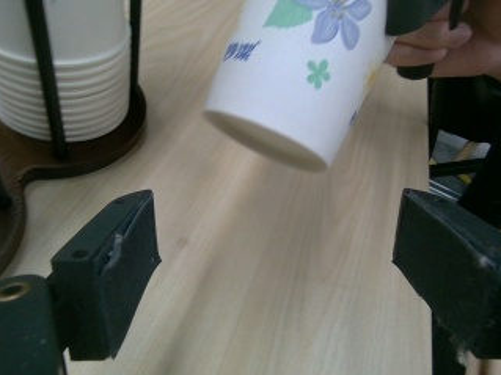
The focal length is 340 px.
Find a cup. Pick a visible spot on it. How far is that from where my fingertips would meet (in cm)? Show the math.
Where the fingertips would meet: pixel (272, 211), depth ≈ 11.4 cm
Cup: pixel (308, 46), depth ≈ 10.4 cm
Forward = object depth − fingertip depth = 10.4 − 11.4 = -1.0 cm
Right of the fingertips ≈ 1.0 cm
Down from the fingertips ≈ -5.1 cm
Total distance = √(forward² + right² + down²) = √((-1.0)² + 1.0² + (-5.1)²) = 5.3 cm
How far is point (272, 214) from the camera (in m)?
0.215
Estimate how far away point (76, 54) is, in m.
0.151
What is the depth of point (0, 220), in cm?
15.5
